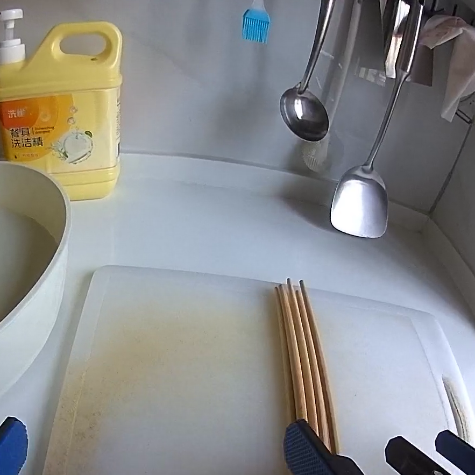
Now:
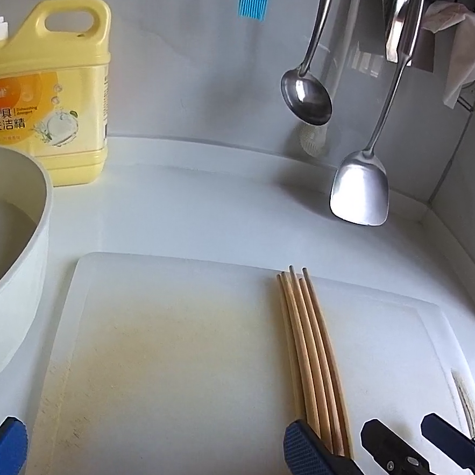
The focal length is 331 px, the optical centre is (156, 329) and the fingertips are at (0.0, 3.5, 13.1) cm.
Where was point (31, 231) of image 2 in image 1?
[53, 248]
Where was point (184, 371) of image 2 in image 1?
[188, 373]
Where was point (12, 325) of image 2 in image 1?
[37, 330]
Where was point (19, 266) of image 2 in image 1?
[44, 280]
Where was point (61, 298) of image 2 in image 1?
[78, 306]
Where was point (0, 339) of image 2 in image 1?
[26, 342]
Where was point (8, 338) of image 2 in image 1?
[33, 341]
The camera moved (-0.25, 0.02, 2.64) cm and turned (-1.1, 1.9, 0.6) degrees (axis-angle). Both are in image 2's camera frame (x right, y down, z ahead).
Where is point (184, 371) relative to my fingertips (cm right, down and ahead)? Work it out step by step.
Match in image 1: (188, 373)
Lens distortion: small
Corrected for the turn = (188, 373) rotated by (1.1, -1.9, -0.6) degrees = (177, 366)
Parallax in x = 177 − 184 = -7 px, too small to triangulate
Depth by eye ≈ 20.1 cm
Right of the camera = (x − centre x) × depth / focal length = (184 − 156) × 20.1 / 331 = 1.7 cm
Down from the camera = (y − centre y) × depth / focal length = (371 − 329) × 20.1 / 331 = 2.6 cm
Offset = (right, down, depth) − fingertips = (1.7, 2.6, 20.1) − (0.0, 3.5, 13.1) = (1.7, -0.9, 7.0) cm
Between the fingers? no
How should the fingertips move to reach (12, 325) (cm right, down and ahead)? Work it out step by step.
Match in image 1: (37, 330)
Lens distortion: too large to triangulate
Depth by eye ≈ 17.4 cm
Right of the camera ≈ -8.1 cm
Down from the camera ≈ -0.2 cm
Offset = (right, down, depth) − fingertips = (-8.1, -0.2, 17.4) − (0.0, 3.5, 13.1) = (-8.1, -3.7, 4.3) cm
Between the fingers? no
